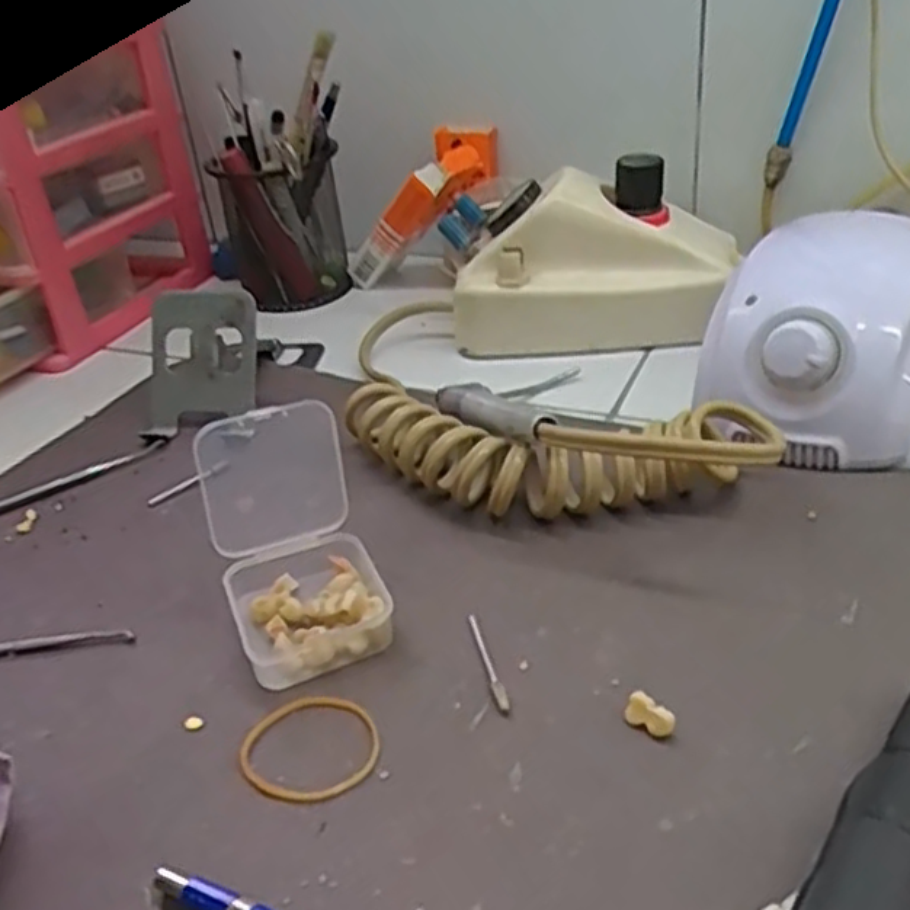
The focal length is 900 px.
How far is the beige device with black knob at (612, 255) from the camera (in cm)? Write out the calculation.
Edges: (460, 270), (739, 261)
Actual span ≈ 16.4 cm
Apparent span = √((739 - 460)² + (270 - 261)²) = 279 px
Distance from the camera = focal length × actual span / apparent span = 900 × 16.4 / 279 = 52.9 cm
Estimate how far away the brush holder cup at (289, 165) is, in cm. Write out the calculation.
Edges: (239, 50), (257, 305)
Actual span ≈ 17.6 cm
Apparent span = √((257 - 239)² + (305 - 50)²) = 256 px
Distance from the camera = focal length × actual span / apparent span = 900 × 17.6 / 256 = 61.9 cm
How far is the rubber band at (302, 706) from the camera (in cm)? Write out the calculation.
Edges: (238, 751), (381, 751)
Actual span ≈ 4.7 cm
Apparent span = 381 - 238 = 143 px
Distance from the camera = focal length × actual span / apparent span = 900 × 4.7 / 143 = 29.6 cm
